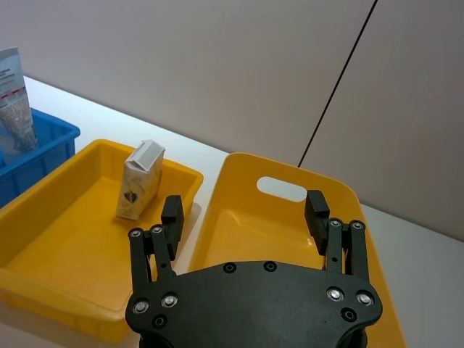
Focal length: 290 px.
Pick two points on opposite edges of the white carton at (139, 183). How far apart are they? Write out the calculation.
Physical span ≈ 11.5 cm
Opposite edges: (134, 219), (147, 140)
Apparent span = sqrt((147 - 134)^2 + (219 - 140)^2) = 80 px
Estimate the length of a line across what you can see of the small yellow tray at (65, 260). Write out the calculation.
Physical span ≈ 24.9 cm
Opposite edges: (54, 320), (120, 144)
Apparent span = sqrt((120 - 54)^2 + (320 - 144)^2) = 188 px
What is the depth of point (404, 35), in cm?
44.9
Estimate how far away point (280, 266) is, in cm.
11.9
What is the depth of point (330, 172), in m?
0.612
